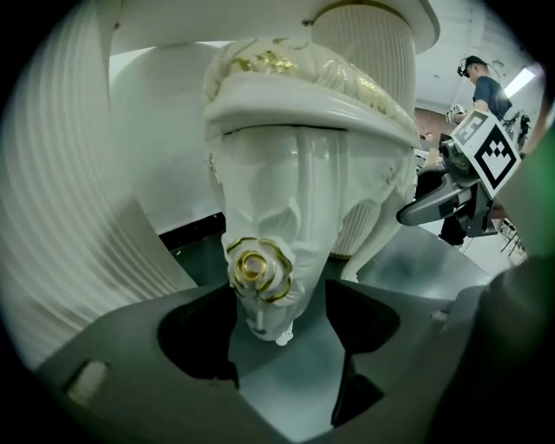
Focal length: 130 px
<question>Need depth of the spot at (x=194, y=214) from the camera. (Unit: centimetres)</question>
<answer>It's 48 centimetres away.</answer>
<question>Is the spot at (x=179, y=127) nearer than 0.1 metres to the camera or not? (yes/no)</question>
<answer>No.</answer>
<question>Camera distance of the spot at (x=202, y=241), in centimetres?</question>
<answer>I'd say 54 centimetres.</answer>
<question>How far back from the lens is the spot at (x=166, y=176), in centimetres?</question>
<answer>It's about 35 centimetres away.</answer>
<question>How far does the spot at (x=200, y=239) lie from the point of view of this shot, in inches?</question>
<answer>Its depth is about 21 inches.</answer>
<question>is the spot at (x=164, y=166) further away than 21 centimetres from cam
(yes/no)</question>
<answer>Yes.</answer>
